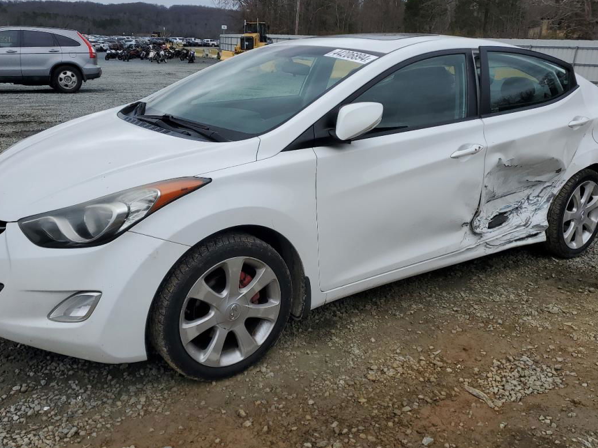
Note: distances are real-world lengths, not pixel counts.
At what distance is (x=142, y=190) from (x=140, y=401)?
0.94 metres

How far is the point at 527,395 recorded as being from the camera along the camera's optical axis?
8.43ft

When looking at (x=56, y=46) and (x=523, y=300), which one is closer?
(x=523, y=300)

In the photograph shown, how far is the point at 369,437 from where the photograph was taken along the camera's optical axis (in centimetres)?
227

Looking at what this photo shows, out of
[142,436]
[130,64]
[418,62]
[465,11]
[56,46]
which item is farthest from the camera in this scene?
[465,11]

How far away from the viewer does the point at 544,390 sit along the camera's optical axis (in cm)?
261

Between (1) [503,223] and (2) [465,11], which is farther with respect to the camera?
(2) [465,11]

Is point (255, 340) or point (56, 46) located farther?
point (56, 46)

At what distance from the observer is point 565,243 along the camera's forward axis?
3.95 meters

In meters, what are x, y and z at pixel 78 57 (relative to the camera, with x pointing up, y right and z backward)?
(4.42, -5.84, -14.33)

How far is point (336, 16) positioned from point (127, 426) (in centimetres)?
5854

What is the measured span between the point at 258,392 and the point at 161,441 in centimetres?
49

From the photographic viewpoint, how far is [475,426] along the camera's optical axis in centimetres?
236

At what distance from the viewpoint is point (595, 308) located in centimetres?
340

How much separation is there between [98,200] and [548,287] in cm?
292

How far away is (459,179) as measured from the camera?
3.12 meters

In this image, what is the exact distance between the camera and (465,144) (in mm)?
3123

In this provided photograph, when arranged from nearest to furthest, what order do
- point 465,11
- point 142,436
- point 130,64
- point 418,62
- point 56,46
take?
point 142,436
point 418,62
point 56,46
point 130,64
point 465,11

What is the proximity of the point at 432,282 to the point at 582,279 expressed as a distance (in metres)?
1.07

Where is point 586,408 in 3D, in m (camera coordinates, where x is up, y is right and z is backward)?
(-0.83, 1.29, -2.49)

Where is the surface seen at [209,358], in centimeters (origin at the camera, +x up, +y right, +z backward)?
(-60, -40, -248)

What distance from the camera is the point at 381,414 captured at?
241 centimetres

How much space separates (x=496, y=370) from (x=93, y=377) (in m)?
1.95
